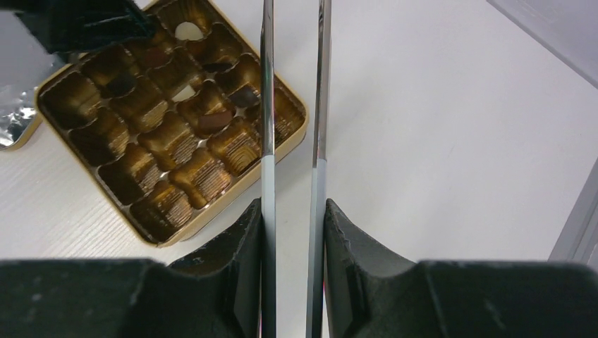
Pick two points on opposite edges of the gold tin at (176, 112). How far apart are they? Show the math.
True span: about 18.6 cm
Edges: (93, 178), (255, 51)
Apparent span = sqrt((255 - 93)^2 + (178 - 51)^2) = 206 px
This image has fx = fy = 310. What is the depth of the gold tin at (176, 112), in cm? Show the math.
Depth = focal length * true span / apparent span = 310 * 18.6 / 206 = 28.0 cm
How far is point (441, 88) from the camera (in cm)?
40.4
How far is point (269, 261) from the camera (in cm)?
11.5
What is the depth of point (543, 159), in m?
0.403
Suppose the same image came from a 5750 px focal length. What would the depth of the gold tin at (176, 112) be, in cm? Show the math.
Depth = focal length * true span / apparent span = 5750 * 18.6 / 206 = 519.2 cm
